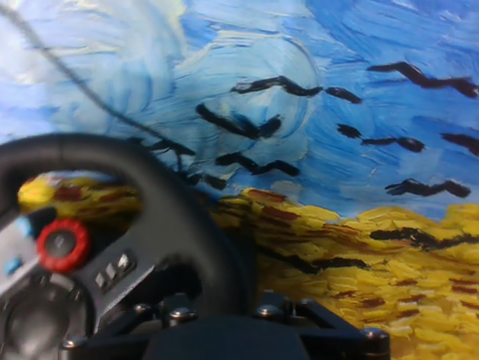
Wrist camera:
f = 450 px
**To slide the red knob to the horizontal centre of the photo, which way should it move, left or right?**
Right.

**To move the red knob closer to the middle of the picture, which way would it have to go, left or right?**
Right.

